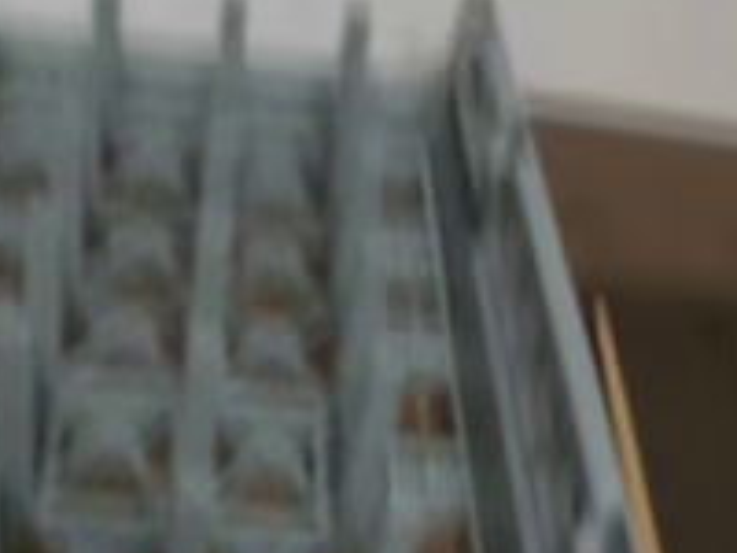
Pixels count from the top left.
* **distance from camera to the spot at <296, 127>:** 0.568 meters
* **distance from the spot at <278, 377> to the spot at <381, 23>:** 0.256 meters
* **distance the spot at <241, 270> to the spot at <296, 127>:** 0.109 meters
* **Distance (the spot at <609, 381>, the spot at <690, 381>):** 0.038 meters
* **further back: the spot at <86, 97> or the spot at <381, 23>:** The spot at <381, 23>
* **measured depth of the spot at <609, 381>:** 0.488 meters
* **lens-to-spot at <690, 381> distance:** 0.499 meters
